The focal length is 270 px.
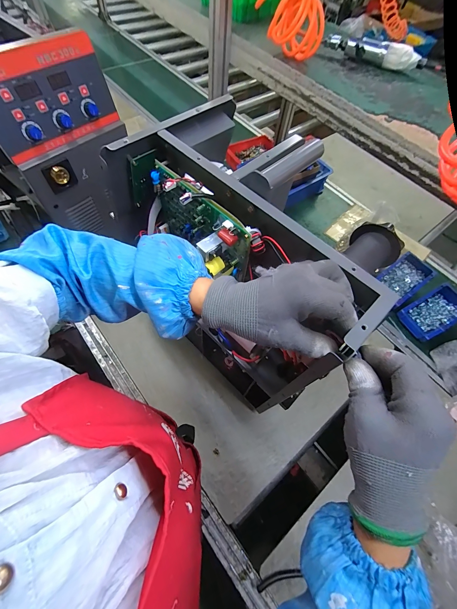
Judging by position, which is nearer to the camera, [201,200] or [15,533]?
[15,533]

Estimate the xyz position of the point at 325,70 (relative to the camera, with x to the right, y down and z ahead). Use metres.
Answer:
(0.222, -0.533, 0.607)

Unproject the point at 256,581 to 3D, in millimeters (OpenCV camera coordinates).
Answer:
(54, 524, 503)

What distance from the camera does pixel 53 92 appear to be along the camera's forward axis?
0.502m

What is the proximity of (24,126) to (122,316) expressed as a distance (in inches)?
18.49

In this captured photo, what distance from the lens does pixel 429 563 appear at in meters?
0.476

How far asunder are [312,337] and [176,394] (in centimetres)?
46.6

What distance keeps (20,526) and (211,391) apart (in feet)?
1.691

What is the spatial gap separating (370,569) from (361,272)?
241mm

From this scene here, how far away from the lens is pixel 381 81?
611mm

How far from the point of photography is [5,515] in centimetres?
13.7

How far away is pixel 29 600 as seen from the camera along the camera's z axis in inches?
4.86

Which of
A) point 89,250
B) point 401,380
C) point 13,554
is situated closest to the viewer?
point 13,554

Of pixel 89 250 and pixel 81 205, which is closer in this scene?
pixel 89 250

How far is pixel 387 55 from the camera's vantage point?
0.611m

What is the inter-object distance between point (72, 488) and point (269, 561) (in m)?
0.529

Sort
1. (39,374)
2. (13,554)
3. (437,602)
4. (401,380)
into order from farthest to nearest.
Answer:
(437,602), (39,374), (401,380), (13,554)

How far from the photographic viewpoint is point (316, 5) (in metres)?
0.529

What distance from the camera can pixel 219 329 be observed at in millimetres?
484

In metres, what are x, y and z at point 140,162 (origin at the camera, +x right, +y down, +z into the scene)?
(-0.128, -0.206, 0.386)

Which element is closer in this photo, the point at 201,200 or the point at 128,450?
the point at 128,450

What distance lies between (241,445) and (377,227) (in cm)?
51.7

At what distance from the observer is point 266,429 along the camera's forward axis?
619 mm
